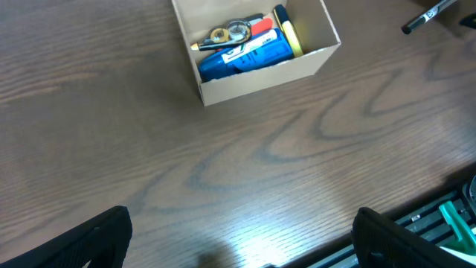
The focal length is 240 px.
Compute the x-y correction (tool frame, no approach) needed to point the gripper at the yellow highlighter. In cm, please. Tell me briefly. The offset is 7.2 cm right and 6.4 cm up.
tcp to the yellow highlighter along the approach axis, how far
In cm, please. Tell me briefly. 36.5 cm ahead.
